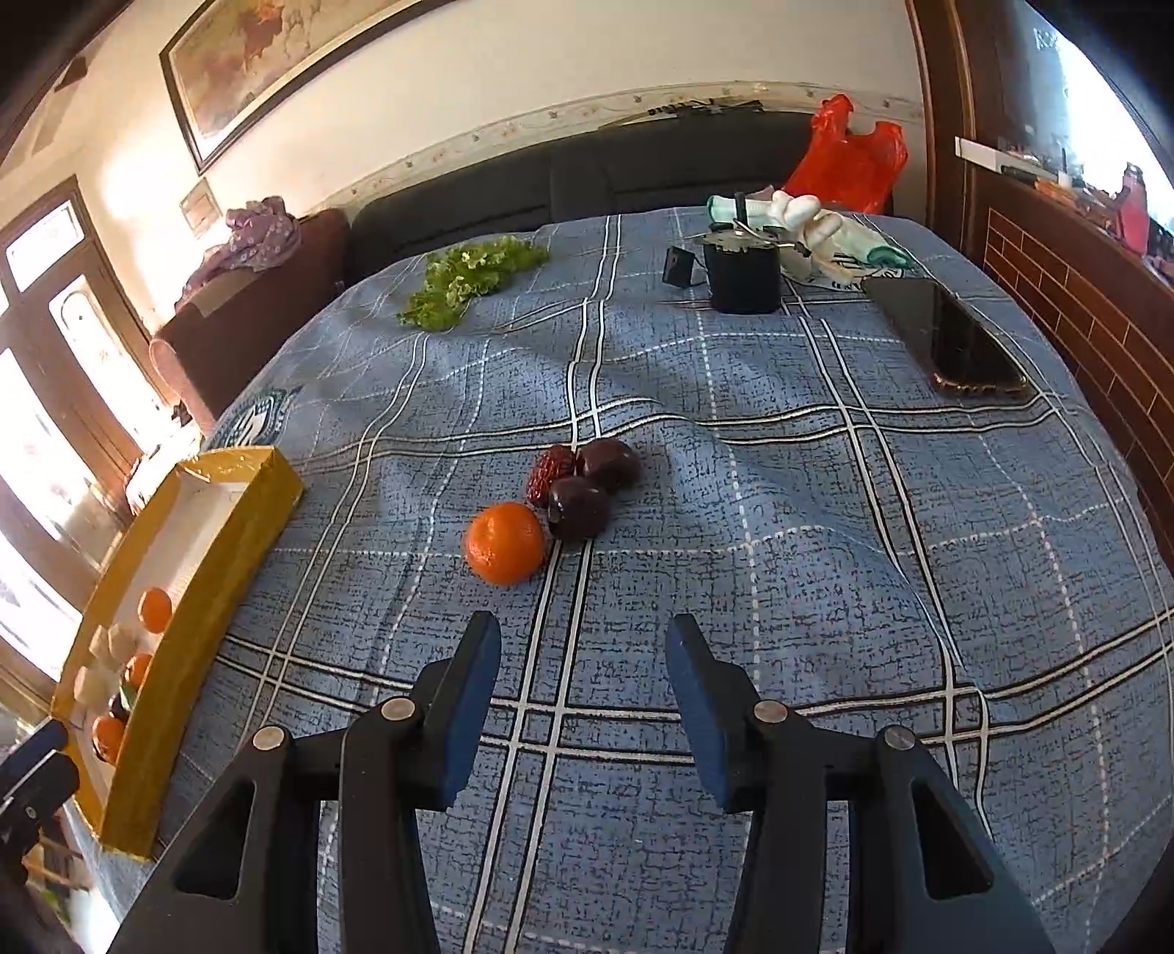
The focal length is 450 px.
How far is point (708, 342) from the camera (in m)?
0.254
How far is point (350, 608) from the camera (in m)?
0.207
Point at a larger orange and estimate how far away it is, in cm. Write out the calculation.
Location: (503, 538)
Edge pixels: (492, 505), (515, 584)
Size in pixels = √((515 - 492)² + (584 - 505)²) = 82 px
Physical size ≈ 3.4 cm
Distance = focal length × physical size / size in pixels = 450 × 3.4 / 82 = 18.7 cm
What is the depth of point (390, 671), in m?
0.179
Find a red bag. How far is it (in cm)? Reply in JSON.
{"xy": [853, 170], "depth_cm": 64.8}
